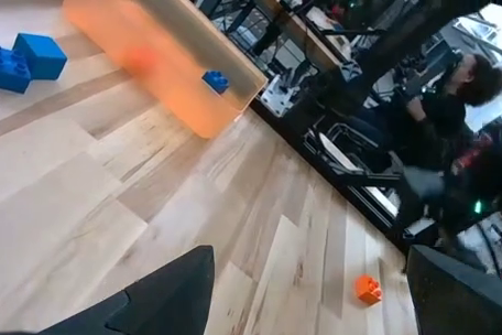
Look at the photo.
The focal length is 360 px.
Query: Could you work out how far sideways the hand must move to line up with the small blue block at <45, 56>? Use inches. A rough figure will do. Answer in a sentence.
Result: I need to move sideways to line up with the small blue block at <45, 56>, and the move is 9 inches left.
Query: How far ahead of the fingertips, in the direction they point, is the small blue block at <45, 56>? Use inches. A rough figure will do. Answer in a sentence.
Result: Measured along the approach axis, the fingertips are short of the small blue block at <45, 56> by 10 inches.
